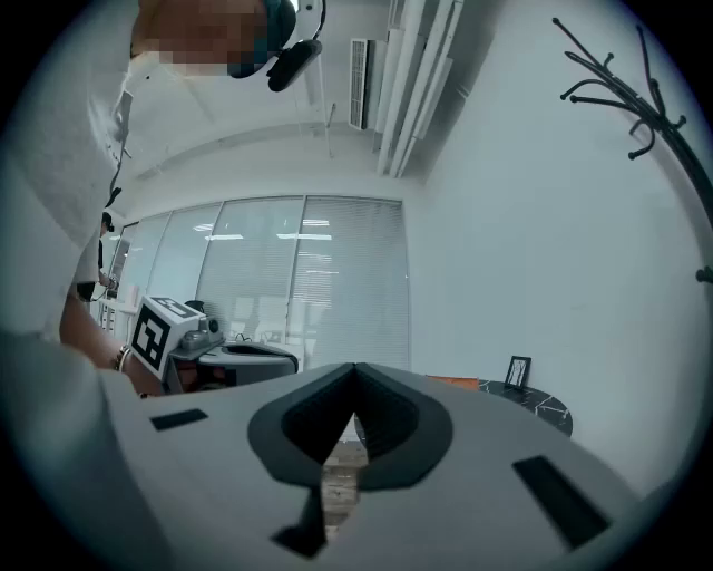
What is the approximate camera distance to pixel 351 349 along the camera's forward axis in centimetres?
136.9

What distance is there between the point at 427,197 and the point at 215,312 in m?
2.58

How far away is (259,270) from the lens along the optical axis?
1469 mm

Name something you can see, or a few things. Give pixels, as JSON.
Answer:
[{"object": "orange box", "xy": [453, 380]}, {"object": "table", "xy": [540, 405]}]

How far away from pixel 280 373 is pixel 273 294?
1.43 m

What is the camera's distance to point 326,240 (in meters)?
1.57

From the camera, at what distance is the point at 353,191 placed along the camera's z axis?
1.72m

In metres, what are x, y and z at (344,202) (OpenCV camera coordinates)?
(-0.127, -0.854, 1.685)

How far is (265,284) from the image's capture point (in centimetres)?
144.1

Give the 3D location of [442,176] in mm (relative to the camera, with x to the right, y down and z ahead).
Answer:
(835, -1029, 1371)

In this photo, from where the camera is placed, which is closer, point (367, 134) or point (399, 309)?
point (399, 309)

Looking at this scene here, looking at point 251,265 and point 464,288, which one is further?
point 251,265

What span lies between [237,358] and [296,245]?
1.52 meters

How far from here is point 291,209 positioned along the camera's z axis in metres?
1.64

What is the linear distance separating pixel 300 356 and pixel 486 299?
1.42m

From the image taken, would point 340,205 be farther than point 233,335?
Yes

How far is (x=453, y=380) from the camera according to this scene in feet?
1.98

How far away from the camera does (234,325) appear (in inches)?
52.71
